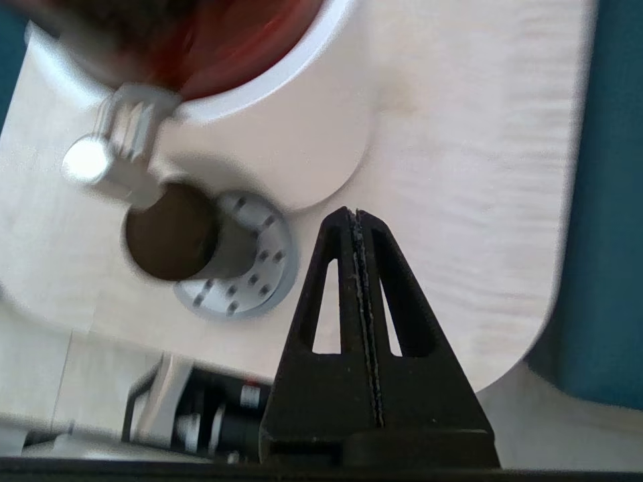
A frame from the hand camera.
**How far is the surface at x=333, y=332 away from the surface at x=510, y=432?**
about 87.6 cm

**For this image, determine the depth of the surface at x=129, y=276.**
about 46.3 cm

**camera to the surface at x=234, y=57 distance pls**
about 21.2 cm

**Where along the depth axis is the surface at x=424, y=203, counting from the camera?**
about 42.3 cm

**The surface at x=123, y=140 is how far from the camera?**
about 22.1 cm

